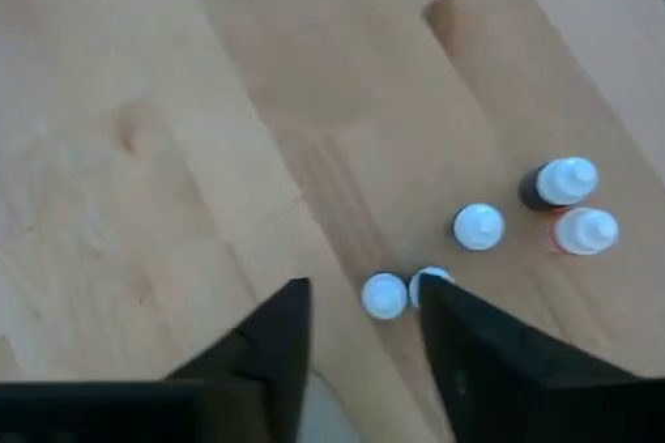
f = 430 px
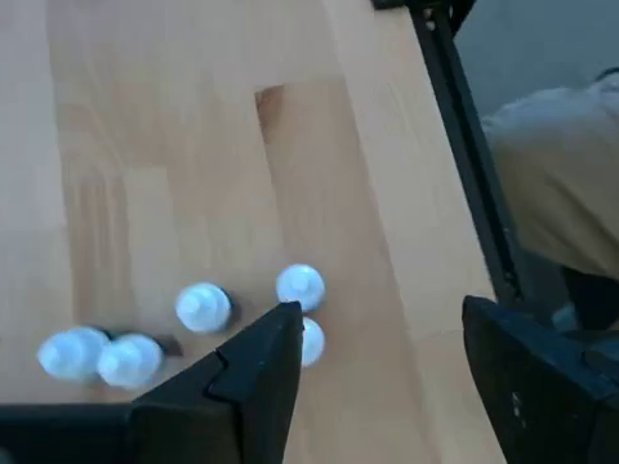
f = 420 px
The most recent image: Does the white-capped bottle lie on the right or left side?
left
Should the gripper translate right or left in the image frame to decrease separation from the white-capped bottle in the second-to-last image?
right
